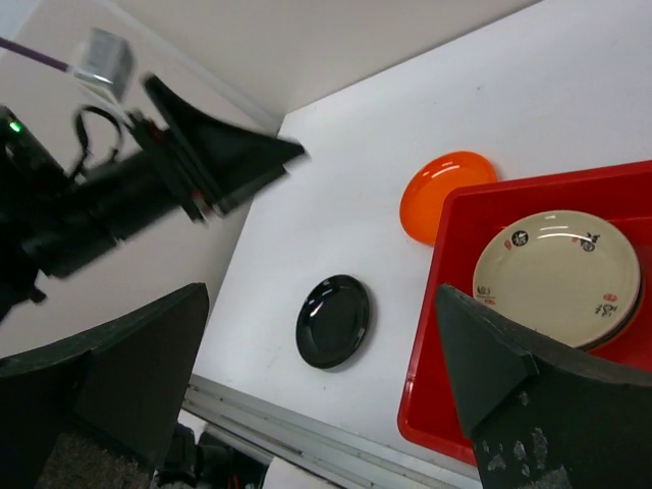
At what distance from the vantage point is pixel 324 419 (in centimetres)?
56.9

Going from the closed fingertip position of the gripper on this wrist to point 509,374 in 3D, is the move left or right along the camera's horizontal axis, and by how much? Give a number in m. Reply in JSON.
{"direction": "right", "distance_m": 0.042}

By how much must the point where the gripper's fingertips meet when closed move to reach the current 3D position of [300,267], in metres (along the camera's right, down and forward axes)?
(-0.060, 0.029, 0.605)

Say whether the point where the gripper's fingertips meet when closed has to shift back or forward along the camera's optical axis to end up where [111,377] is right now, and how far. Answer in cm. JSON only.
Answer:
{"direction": "back", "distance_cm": 6.0}

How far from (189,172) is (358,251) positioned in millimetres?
415

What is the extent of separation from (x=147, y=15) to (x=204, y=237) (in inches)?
20.26

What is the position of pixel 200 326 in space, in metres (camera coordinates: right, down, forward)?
(-0.049, 0.031, 0.144)

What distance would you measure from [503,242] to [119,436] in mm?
432

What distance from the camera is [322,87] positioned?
95.4 centimetres

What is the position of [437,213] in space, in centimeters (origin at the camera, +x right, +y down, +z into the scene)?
(14.9, -4.1, 58.3)

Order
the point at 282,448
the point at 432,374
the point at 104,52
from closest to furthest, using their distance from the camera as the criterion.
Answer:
1. the point at 104,52
2. the point at 432,374
3. the point at 282,448

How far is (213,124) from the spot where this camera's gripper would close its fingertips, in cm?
19.4

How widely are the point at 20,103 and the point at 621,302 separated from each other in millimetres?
971

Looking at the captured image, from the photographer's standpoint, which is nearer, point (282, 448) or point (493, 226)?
point (493, 226)

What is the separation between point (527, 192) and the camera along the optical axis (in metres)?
0.428

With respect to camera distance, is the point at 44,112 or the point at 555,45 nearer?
the point at 555,45

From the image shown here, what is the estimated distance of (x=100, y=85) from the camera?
0.290 metres

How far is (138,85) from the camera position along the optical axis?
88.8 cm

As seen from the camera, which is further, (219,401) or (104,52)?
(219,401)

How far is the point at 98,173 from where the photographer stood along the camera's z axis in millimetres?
290

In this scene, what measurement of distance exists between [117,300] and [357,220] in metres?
0.526

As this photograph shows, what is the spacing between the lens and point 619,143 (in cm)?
45.2

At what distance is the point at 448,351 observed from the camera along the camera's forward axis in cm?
13.0

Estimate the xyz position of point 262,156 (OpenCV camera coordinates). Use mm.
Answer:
(-55, -65, 303)

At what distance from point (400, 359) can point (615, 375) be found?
1.584 ft

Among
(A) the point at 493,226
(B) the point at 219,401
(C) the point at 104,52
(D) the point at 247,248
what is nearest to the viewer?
(C) the point at 104,52

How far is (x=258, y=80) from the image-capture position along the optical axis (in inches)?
39.15
